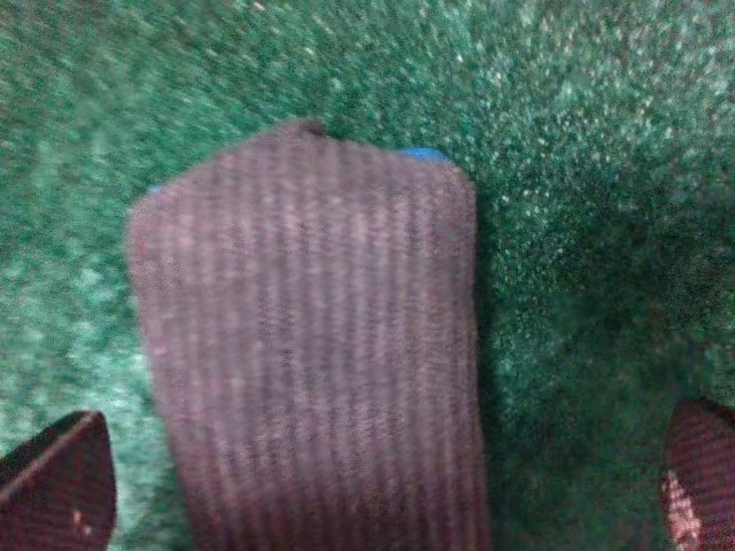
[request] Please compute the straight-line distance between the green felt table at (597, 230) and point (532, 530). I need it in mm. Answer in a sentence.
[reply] Taking depth into account, the green felt table at (597, 230) and point (532, 530) are 70 mm apart.
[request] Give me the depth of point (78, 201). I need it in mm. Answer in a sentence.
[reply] The z-distance from the camera to point (78, 201) is 131 mm.
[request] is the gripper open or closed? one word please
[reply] open
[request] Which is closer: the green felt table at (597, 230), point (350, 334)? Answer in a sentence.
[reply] When the green felt table at (597, 230) and point (350, 334) are compared by distance to the camera, the closer is point (350, 334).
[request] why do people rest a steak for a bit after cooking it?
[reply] resting lets the juices settle so less runs out when you cut it.
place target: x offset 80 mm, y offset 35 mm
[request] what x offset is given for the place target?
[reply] 80 mm
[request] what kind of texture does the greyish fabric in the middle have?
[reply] ribbed, with fine lengthwise lines
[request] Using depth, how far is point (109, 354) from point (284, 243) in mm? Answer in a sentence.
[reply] Point (109, 354) and point (284, 243) sit about 59 mm from each other.
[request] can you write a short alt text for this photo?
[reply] a greyish piece of knit fabric, maybe a sock, lies on a fuzzy green surface between two dark gripper fingers.
